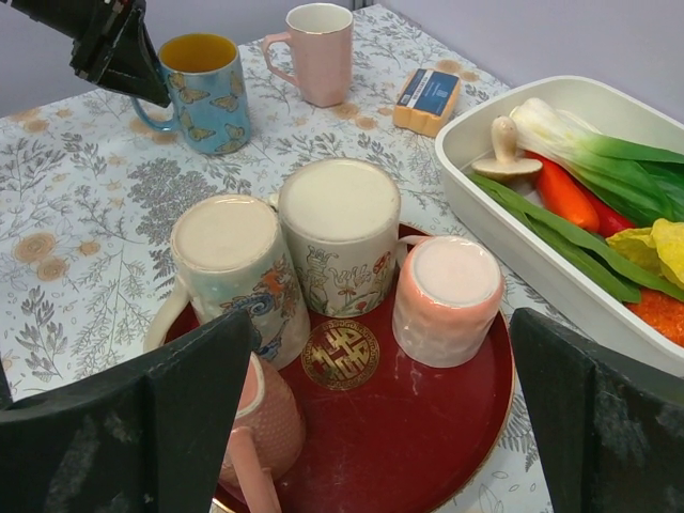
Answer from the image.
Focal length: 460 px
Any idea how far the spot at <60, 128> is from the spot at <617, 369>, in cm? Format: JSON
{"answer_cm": 71.6}
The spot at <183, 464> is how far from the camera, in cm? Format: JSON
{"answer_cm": 10.3}
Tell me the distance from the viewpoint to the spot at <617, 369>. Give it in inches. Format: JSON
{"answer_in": 3.4}
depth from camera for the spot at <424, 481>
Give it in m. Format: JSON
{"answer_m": 0.348}
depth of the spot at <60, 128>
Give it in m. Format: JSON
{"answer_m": 0.635}
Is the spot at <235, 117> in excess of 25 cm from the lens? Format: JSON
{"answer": true}
